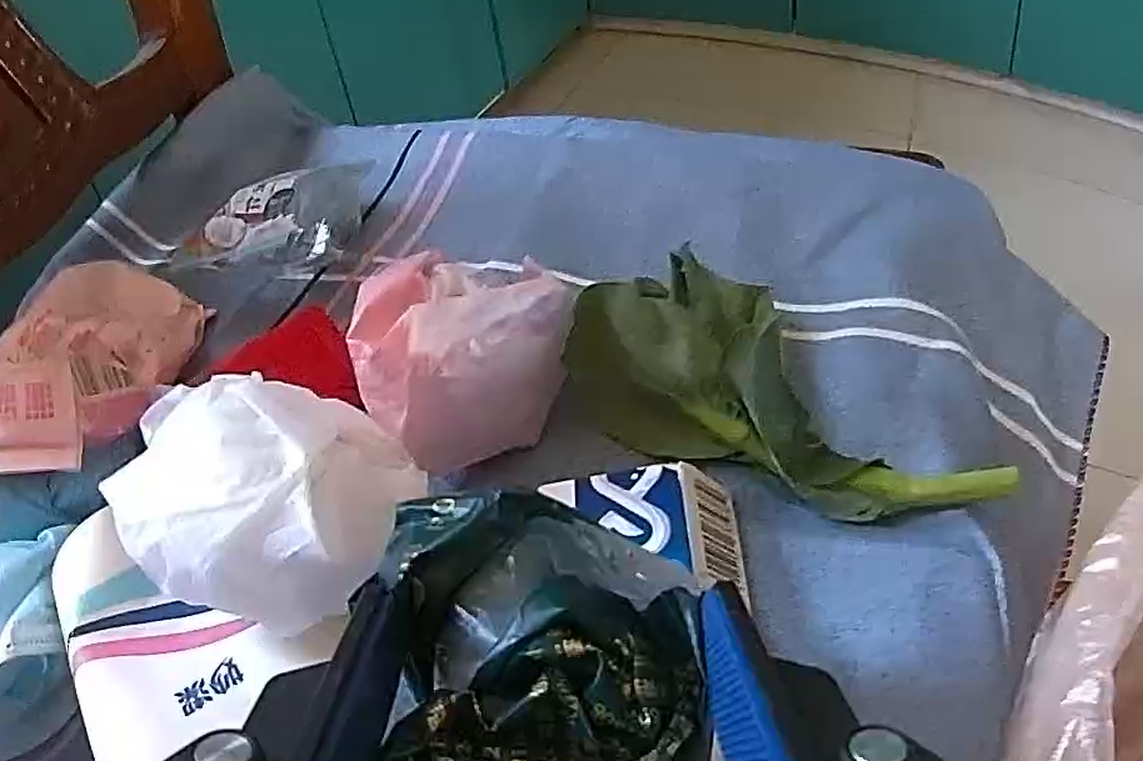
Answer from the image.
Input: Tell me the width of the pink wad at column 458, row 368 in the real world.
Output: ~6.4 cm
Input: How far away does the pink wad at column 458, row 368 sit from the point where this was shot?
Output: ~20.5 cm
